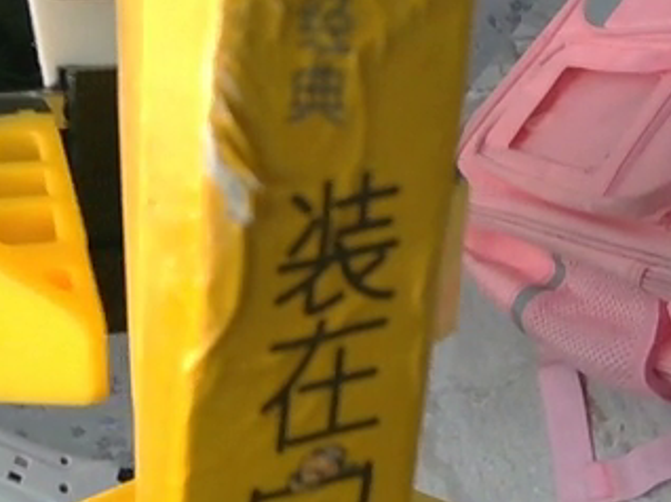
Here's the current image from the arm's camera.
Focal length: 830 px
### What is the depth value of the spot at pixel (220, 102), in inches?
~1.8 inches.

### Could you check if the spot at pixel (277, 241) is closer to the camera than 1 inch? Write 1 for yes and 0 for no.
0

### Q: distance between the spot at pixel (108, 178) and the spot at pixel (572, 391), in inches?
~15.4 inches.

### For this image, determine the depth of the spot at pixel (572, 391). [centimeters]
~51.9 centimeters.

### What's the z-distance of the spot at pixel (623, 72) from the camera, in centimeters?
~50.2 centimeters.

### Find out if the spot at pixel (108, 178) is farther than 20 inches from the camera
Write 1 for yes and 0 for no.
0

